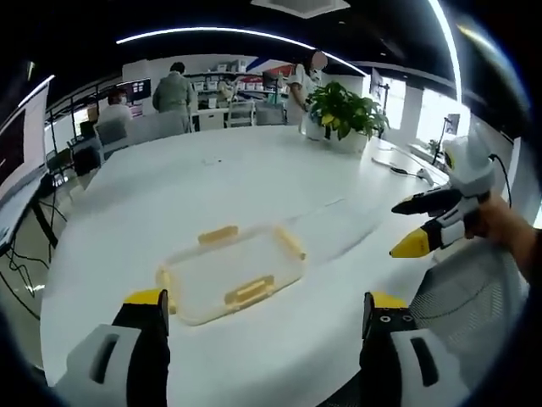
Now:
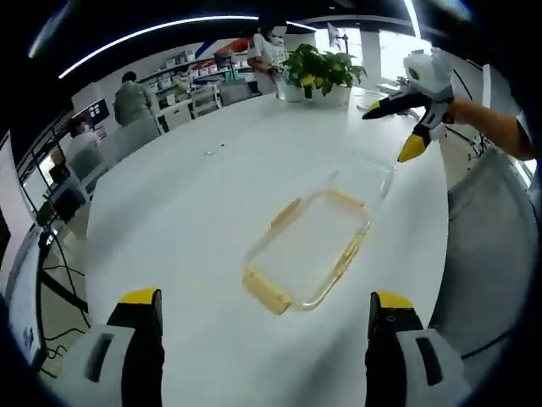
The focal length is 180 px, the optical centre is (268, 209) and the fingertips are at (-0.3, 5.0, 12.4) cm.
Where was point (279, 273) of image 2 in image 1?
[185, 283]
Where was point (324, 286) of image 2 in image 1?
[214, 312]
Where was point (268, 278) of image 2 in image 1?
[172, 281]
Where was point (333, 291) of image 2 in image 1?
[222, 320]
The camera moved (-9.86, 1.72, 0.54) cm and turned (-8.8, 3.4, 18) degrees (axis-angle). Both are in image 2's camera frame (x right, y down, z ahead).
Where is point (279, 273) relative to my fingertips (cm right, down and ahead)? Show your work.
Match in image 1: (185, 283)
Lens distortion: too large to triangulate
Depth ~ 20.3 cm
Right of the camera ~ 1.3 cm
Down from the camera ~ 7.6 cm
From the fingertips = (right, down, depth) - fingertips = (1.3, 7.6, 20.3) - (-0.3, 5.0, 12.4) = (1.6, 2.6, 7.9) cm
Between the fingers? no
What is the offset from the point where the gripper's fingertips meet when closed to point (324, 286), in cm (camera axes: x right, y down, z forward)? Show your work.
Match in image 1: (214, 312)
Lens distortion: too large to triangulate
Depth ~ 18.1 cm
Right of the camera ~ 6.3 cm
Down from the camera ~ 8.6 cm
From the fingertips = (right, down, depth) - fingertips = (6.3, 8.6, 18.1) - (-0.3, 5.0, 12.4) = (6.6, 3.6, 5.7) cm
Between the fingers? no
